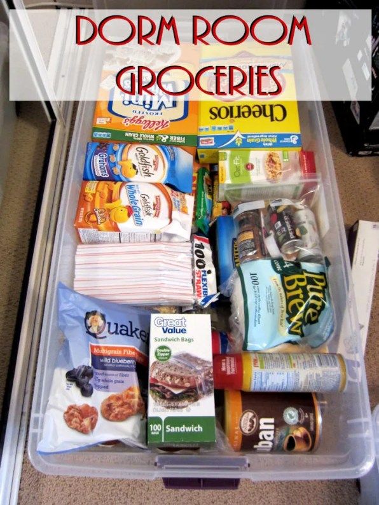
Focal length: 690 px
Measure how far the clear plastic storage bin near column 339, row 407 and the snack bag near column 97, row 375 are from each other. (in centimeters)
36.9

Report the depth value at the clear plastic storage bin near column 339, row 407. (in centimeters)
104.6

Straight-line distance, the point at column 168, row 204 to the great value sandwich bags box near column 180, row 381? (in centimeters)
29.3

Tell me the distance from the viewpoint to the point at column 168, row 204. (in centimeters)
109.8

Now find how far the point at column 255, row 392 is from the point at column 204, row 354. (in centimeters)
9.7

